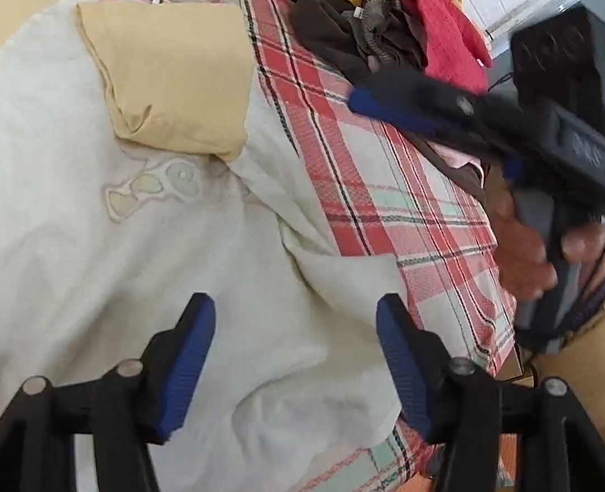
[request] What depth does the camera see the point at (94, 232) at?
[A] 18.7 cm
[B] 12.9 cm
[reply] [B] 12.9 cm
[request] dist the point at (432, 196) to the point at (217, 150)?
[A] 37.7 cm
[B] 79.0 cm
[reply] [A] 37.7 cm
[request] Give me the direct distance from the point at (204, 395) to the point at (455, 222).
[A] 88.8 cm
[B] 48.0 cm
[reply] [B] 48.0 cm
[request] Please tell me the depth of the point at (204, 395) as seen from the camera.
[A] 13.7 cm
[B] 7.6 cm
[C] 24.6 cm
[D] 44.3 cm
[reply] [A] 13.7 cm
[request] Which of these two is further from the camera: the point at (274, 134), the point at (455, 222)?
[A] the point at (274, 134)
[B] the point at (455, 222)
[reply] [B] the point at (455, 222)
